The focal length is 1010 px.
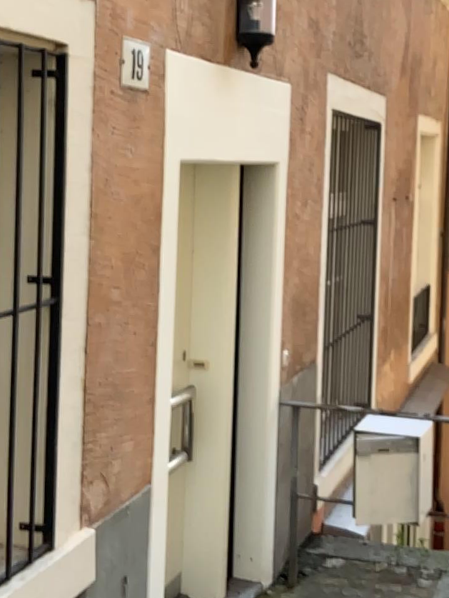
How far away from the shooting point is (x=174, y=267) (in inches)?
168

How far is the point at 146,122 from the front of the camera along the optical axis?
330 cm

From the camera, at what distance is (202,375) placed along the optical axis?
15.4 feet

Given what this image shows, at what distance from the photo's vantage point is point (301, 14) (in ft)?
15.5

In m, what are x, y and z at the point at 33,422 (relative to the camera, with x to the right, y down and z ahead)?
(-0.54, 0.34, 2.98)

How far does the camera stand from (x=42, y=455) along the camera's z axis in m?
2.99

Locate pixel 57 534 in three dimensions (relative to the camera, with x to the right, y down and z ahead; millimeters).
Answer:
(-472, 664, 3031)

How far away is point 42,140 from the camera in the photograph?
287cm

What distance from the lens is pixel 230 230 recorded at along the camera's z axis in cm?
467

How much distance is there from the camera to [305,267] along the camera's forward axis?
499 centimetres

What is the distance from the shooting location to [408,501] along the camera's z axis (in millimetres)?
4552
